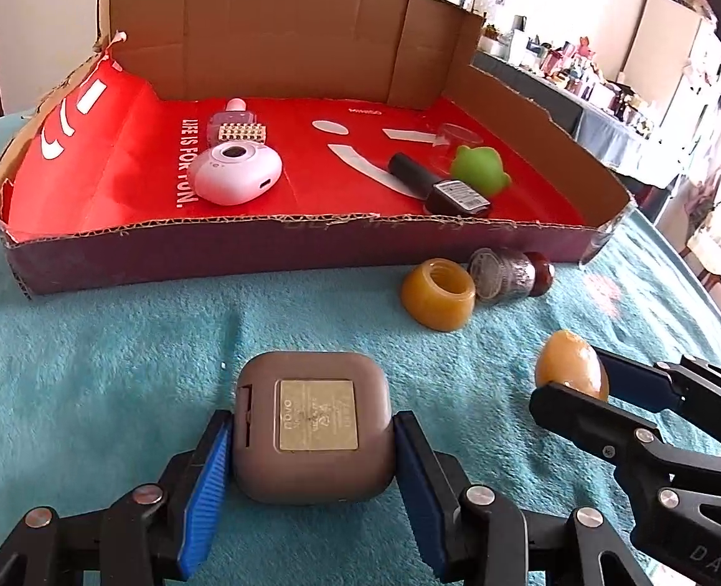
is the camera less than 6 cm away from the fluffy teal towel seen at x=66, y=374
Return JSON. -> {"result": false}
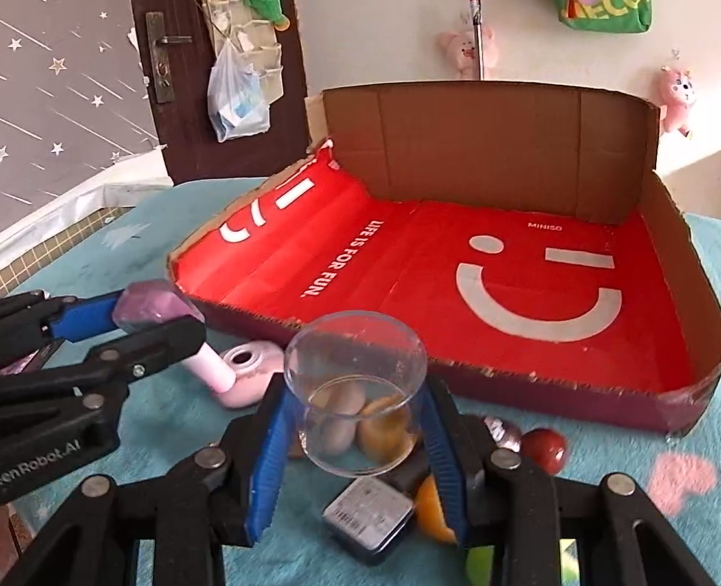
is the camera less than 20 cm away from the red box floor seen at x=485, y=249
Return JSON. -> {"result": false}
